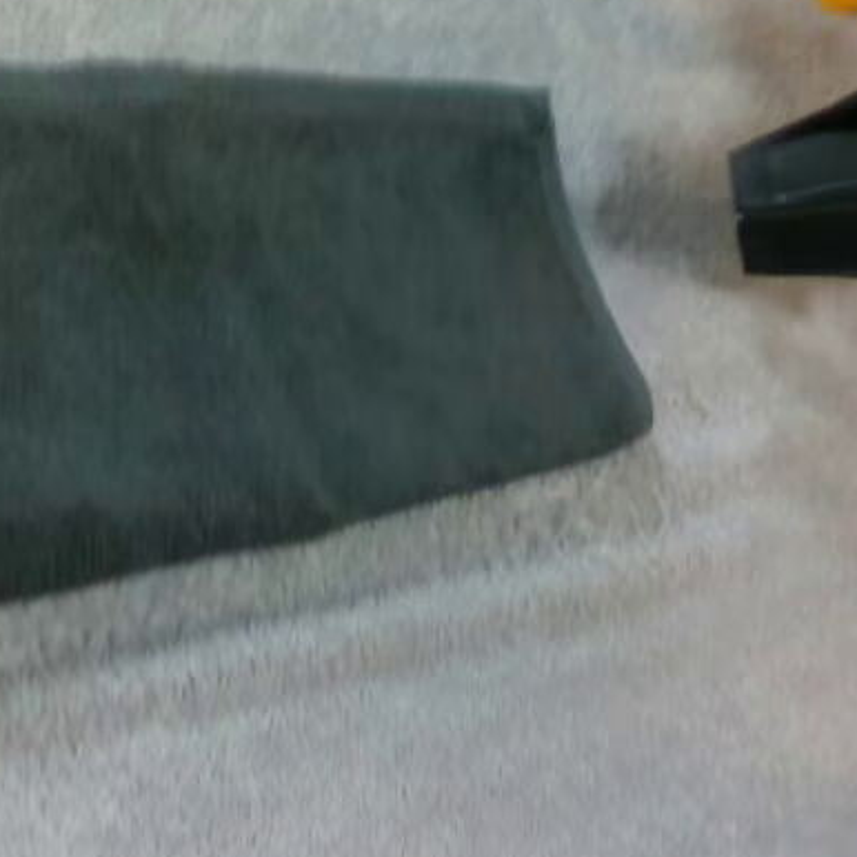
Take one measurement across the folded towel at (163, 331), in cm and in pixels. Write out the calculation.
Physical size ≈ 14.3 cm
Edges: (110, 63), (207, 553)
Apparent size = sqrt((207 - 110)^2 + (553 - 63)^2) = 500 px
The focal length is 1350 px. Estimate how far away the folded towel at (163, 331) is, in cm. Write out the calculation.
Depth = focal length * physical size / apparent size = 1350 * 14.3 / 500 = 38.6 cm
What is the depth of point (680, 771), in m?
0.46
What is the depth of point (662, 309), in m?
0.51
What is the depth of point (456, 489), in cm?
41.8
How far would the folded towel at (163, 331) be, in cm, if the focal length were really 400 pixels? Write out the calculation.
Depth = focal length * physical size / apparent size = 400 * 14.3 / 500 = 11.4 cm
